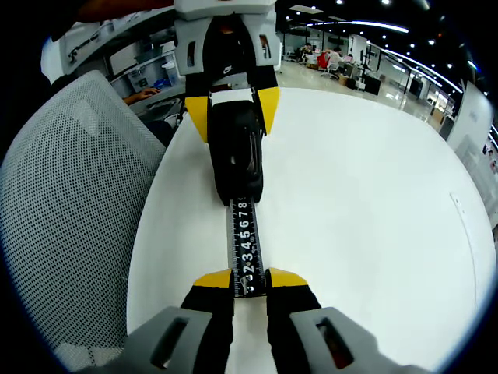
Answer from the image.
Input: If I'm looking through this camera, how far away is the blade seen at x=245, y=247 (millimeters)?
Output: 127
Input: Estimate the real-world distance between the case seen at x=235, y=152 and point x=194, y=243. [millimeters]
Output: 91
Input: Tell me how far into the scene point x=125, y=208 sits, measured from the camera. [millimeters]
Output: 170
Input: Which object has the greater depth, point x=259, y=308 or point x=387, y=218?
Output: point x=387, y=218
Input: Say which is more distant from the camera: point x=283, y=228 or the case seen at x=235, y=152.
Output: point x=283, y=228
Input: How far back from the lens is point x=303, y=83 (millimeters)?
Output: 2779
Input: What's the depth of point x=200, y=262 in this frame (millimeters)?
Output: 132
